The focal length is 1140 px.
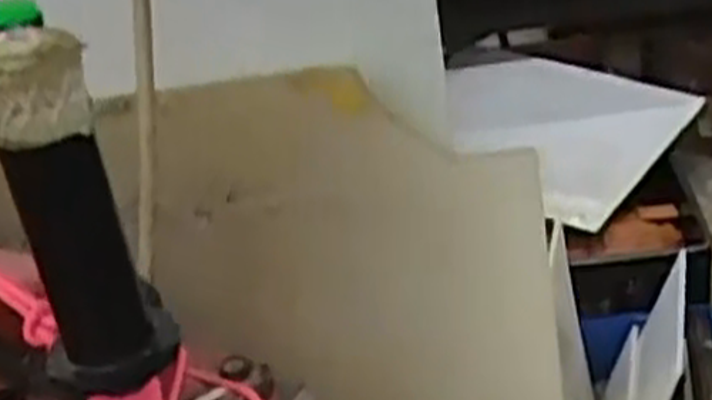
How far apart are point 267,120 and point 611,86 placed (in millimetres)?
2155

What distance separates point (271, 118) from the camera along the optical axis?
2.165 feet

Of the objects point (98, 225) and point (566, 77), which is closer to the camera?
point (98, 225)

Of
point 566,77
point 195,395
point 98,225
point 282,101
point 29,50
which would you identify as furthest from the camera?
point 566,77

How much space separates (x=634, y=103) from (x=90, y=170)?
2358 millimetres

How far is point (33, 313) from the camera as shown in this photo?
43.7 centimetres

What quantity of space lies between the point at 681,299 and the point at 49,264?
195.4 centimetres

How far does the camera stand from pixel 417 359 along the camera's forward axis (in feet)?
3.186

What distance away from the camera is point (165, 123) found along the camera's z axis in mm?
667

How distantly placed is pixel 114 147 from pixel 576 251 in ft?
5.572

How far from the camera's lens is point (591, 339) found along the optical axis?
2107mm

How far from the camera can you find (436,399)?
103.6cm

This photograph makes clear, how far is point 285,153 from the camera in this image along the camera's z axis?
0.682 metres

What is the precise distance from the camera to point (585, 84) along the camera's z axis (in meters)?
2.777

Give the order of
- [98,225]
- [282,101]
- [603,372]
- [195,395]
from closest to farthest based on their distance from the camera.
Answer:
[98,225] < [195,395] < [282,101] < [603,372]

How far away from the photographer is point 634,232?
2.293m

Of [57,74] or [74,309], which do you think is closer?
[57,74]

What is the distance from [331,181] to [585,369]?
1479mm

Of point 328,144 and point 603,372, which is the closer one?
point 328,144

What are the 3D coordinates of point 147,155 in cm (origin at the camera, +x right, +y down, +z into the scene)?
(-10.8, -2.3, 59.4)

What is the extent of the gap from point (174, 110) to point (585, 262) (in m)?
1.635

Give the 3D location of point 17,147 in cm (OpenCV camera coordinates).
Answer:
(-10.8, -1.7, 36.8)

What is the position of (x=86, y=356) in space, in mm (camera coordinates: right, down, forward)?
(-97, 56, 411)
